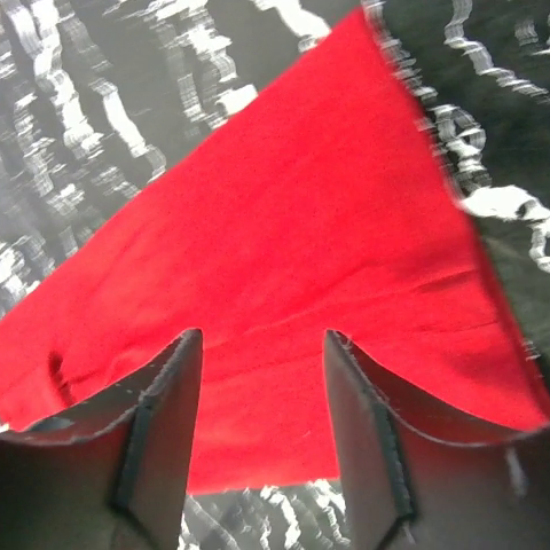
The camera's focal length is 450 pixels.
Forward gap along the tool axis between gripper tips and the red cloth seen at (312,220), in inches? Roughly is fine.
5
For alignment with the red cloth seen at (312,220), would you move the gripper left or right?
right
